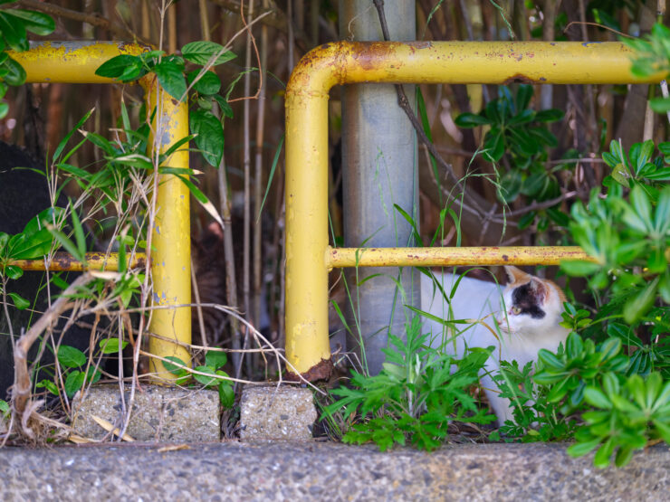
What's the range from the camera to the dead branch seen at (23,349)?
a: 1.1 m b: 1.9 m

a: 1.1 m

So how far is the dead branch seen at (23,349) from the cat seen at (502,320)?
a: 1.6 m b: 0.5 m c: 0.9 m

c: 0.9 m

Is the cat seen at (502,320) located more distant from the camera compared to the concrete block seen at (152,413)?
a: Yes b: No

a: Yes

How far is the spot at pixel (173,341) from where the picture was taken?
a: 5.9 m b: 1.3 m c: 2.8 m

b: 1.3 m

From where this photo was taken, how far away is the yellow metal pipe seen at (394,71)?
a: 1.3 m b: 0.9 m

a: 1.3 m

